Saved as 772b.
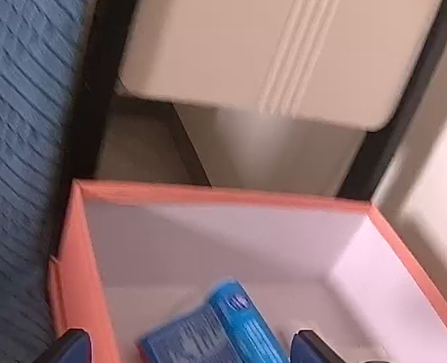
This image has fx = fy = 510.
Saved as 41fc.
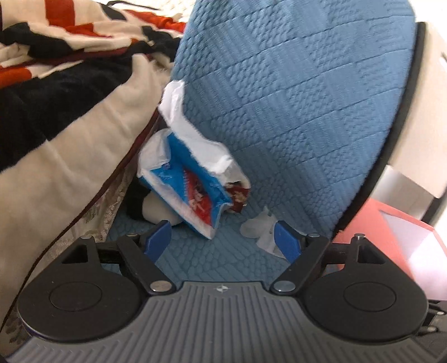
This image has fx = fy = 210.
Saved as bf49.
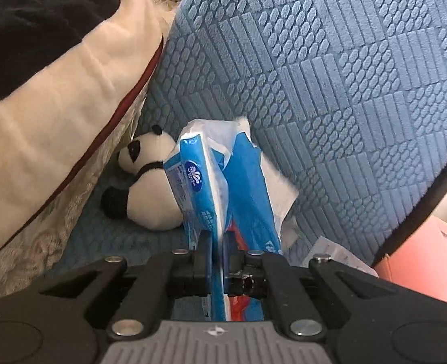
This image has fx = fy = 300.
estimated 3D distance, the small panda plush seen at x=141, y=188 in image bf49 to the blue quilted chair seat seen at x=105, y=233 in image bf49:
0.054 m.
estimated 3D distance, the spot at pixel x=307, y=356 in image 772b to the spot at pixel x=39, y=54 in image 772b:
0.276 m.
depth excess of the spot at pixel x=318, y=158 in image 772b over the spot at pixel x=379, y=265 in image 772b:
0.363 m.
